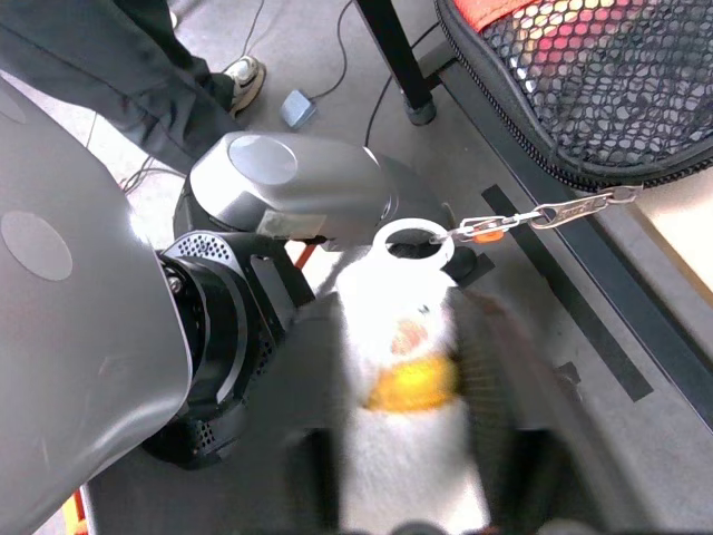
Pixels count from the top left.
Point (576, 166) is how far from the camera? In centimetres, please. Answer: 15.6 centimeters
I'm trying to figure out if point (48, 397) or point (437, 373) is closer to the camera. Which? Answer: point (437, 373)
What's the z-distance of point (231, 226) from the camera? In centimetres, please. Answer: 33.3 centimeters
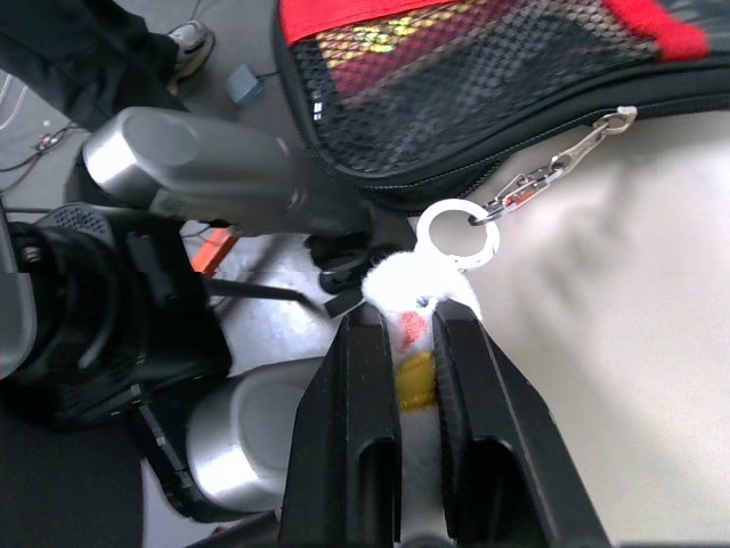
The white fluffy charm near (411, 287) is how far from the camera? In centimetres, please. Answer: 9.5 centimeters
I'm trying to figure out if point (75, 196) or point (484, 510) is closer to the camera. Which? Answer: point (484, 510)
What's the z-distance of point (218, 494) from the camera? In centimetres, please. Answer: 30.1 centimeters
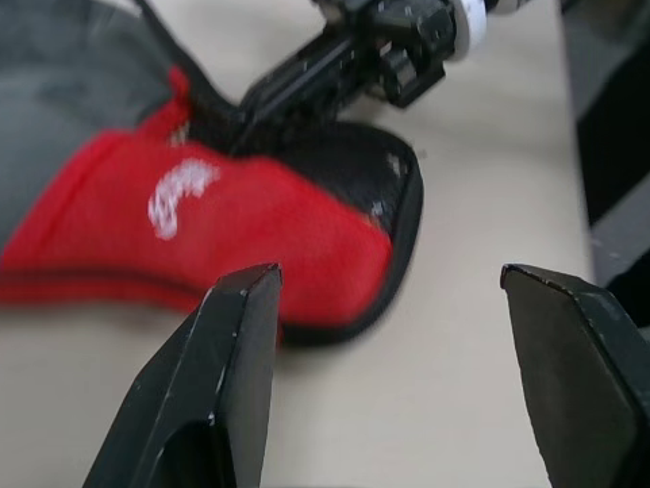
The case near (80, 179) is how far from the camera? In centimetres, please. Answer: 18.3 centimeters
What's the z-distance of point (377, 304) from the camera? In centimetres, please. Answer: 20.0 centimeters
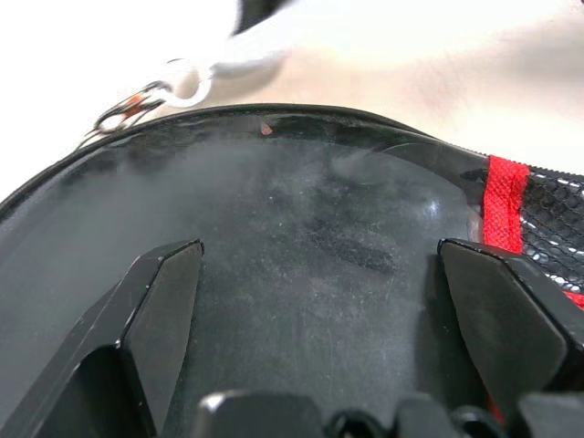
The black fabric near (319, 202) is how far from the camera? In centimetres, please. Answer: 12.0 centimeters
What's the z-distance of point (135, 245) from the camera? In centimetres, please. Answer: 11.3 centimeters
